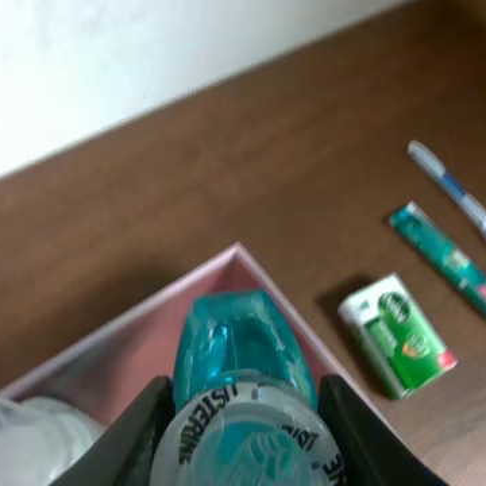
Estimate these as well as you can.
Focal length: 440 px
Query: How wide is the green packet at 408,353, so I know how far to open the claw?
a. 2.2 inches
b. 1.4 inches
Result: a
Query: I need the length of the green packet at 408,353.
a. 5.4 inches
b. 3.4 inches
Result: b
